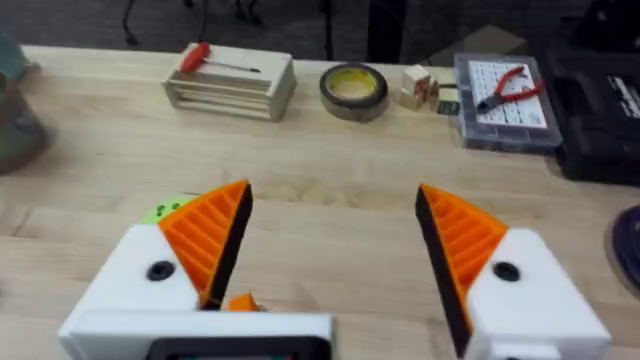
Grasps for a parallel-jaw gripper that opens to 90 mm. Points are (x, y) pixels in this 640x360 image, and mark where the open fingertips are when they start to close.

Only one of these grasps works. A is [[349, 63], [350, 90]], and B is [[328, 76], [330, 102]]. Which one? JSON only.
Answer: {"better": "A", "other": "finger_hits_object"}

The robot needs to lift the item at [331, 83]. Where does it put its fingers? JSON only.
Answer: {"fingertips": [[309, 88], [349, 89]]}

